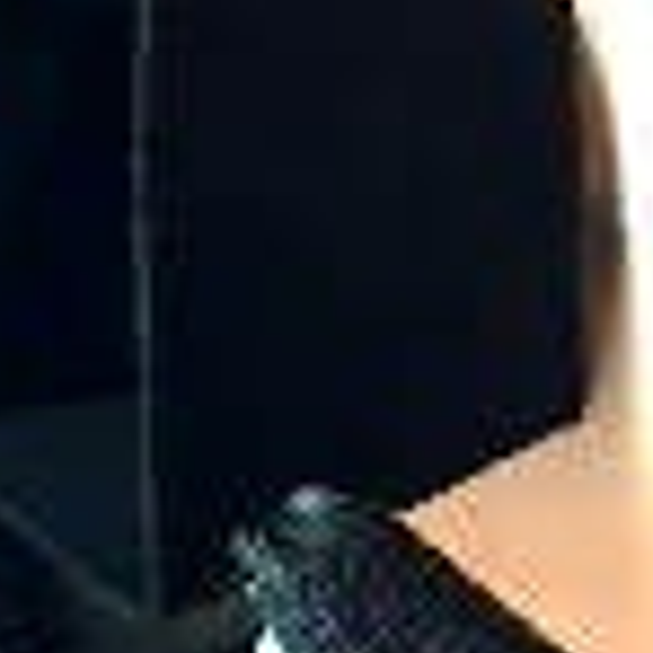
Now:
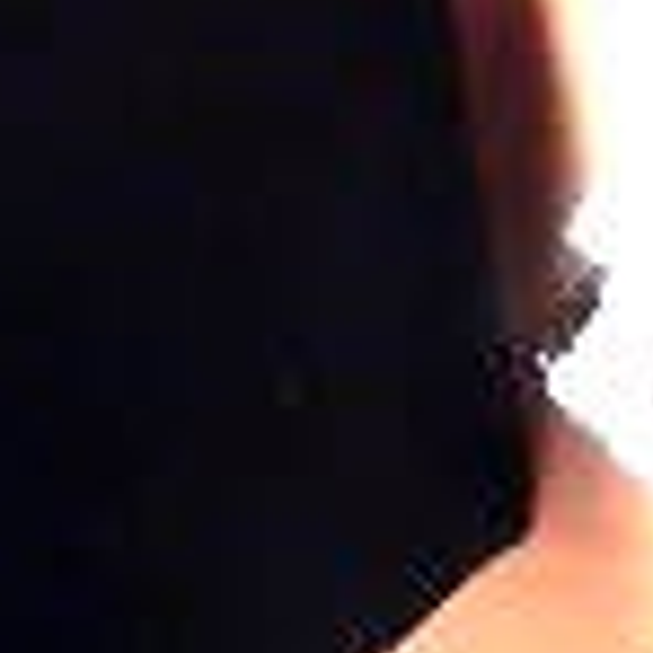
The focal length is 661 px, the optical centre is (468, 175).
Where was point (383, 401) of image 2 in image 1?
[554, 320]
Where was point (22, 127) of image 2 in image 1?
[498, 205]
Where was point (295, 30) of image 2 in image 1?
[546, 187]
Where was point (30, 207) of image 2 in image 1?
[498, 227]
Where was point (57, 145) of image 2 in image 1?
[503, 212]
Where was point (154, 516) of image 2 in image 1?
[507, 328]
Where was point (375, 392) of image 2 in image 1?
[552, 316]
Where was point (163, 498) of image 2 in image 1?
[509, 323]
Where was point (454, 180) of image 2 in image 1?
[577, 249]
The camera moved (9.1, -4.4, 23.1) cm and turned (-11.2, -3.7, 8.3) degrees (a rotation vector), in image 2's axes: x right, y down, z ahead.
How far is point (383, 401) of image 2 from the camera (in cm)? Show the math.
In image 1: (554, 320)
Lens distortion: too large to triangulate
Depth by eye: about 12.5 cm
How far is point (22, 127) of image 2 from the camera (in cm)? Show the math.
In image 1: (498, 205)
Lens distortion: too large to triangulate
Depth by eye: about 7.8 cm
